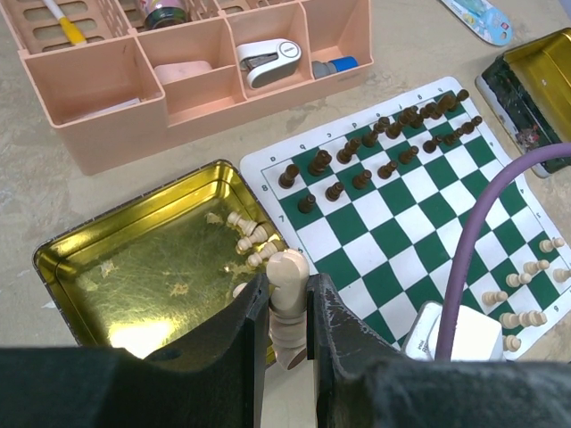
- Compare the depth of pixel (191, 149) and pixel (12, 331); which is closer to the camera?
A: pixel (191, 149)
B: pixel (12, 331)
- B
- Let me know the depth of pixel (552, 20).
A: 60.9 centimetres
B: 115.0 centimetres
C: 17.1 centimetres
D: 32.2 centimetres
- A
- i need the depth for pixel (214, 44)
A: 36.9 centimetres
B: 20.1 centimetres
- A
